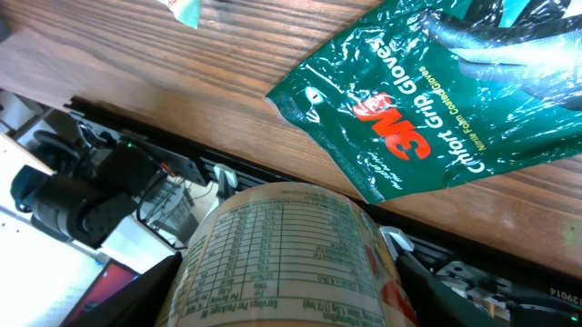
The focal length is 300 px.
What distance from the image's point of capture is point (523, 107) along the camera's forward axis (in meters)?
0.146

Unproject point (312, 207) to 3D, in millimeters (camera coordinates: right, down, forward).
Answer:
(7, 12, 81)

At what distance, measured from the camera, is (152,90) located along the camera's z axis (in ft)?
1.059

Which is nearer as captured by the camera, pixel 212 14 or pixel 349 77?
pixel 349 77

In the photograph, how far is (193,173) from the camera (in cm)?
38.3

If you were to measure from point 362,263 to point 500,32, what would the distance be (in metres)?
0.124

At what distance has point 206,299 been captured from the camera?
6.1 centimetres

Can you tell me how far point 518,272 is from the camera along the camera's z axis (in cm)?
26.9

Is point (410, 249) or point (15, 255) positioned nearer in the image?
point (410, 249)

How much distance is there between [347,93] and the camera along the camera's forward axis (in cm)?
19.4

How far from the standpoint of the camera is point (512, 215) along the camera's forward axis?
23.6cm

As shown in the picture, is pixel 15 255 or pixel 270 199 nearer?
pixel 270 199

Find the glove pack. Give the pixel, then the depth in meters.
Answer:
[436,100], 0.164 meters

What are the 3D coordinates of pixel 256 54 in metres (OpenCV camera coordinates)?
(-0.023, -0.080, 0.218)

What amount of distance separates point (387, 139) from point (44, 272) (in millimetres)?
3290

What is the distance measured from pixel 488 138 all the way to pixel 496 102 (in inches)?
1.01

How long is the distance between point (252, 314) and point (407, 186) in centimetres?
20.7

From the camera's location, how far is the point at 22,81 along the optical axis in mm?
478
